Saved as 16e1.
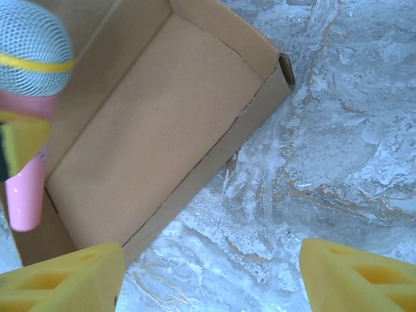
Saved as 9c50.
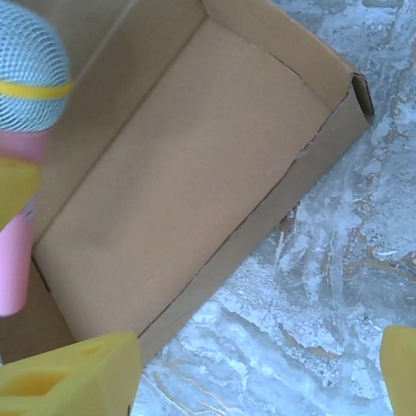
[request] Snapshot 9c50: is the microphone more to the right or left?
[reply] left
